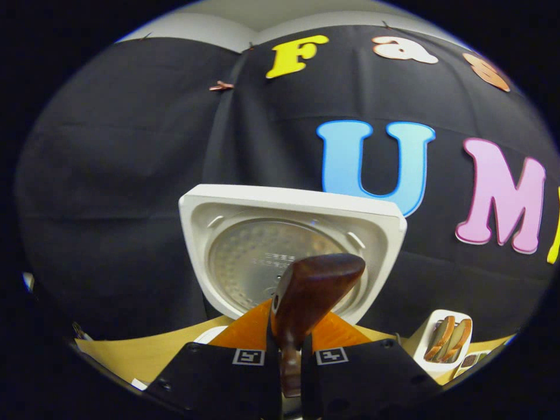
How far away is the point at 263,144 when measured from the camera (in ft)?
1.91

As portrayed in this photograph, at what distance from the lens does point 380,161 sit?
0.42 m

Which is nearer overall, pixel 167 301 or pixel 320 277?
pixel 320 277

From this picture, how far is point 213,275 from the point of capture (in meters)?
0.23

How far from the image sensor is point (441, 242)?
338 mm

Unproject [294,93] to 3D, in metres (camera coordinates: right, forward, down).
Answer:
(0.045, 0.521, -0.450)

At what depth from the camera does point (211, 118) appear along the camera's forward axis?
721 mm

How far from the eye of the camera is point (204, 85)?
25.47 inches

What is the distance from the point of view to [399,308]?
1.304 ft

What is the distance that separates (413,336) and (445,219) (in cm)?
34.5

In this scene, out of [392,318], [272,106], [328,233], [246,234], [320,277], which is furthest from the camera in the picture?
[272,106]

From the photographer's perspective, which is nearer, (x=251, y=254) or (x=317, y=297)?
(x=317, y=297)

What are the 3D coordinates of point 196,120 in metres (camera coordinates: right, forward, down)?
(-0.372, 0.689, -0.452)

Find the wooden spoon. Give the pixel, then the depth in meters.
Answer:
(310, 286), 0.063 meters

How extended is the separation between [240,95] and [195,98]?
0.23m

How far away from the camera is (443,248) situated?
1.095ft

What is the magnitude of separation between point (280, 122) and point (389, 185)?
0.40 meters

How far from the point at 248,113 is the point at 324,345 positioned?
2.440 ft
